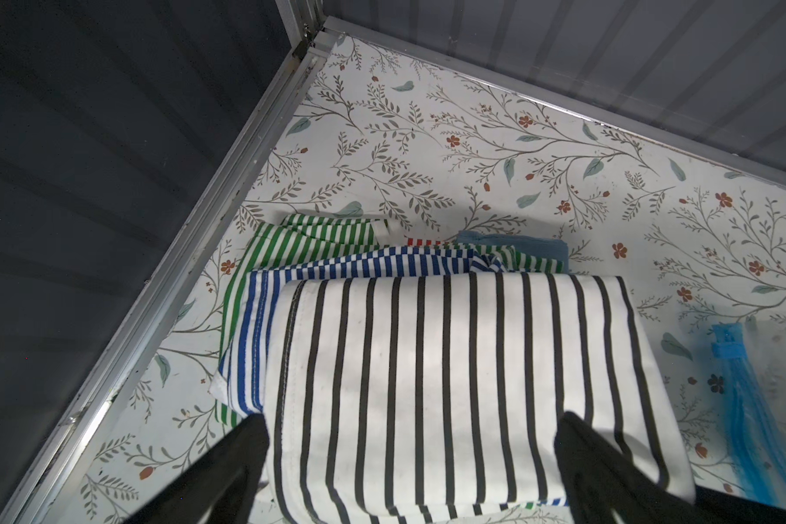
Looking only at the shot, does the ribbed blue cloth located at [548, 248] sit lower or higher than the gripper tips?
In the shot, the ribbed blue cloth located at [548, 248] appears higher than the gripper tips.
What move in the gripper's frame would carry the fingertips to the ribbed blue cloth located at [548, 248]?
Using the gripper's own axes, the move from the fingertips to the ribbed blue cloth located at [548, 248] is 12.5 cm to the right, 2.1 cm down and 17.9 cm forward.
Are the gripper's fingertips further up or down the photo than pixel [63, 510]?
The gripper's fingertips are further up in the photo.
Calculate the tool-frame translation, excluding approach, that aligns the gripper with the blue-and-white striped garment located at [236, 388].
The alignment correction needed for the blue-and-white striped garment located at [236, 388] in the gripper frame is 12.3 cm to the left and 8.2 cm down.
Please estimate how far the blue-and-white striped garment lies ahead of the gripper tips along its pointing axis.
The along-axis distance from the fingertips to the blue-and-white striped garment works out to 8.7 cm.
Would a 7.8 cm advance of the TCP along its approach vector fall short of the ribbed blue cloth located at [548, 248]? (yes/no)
Yes.
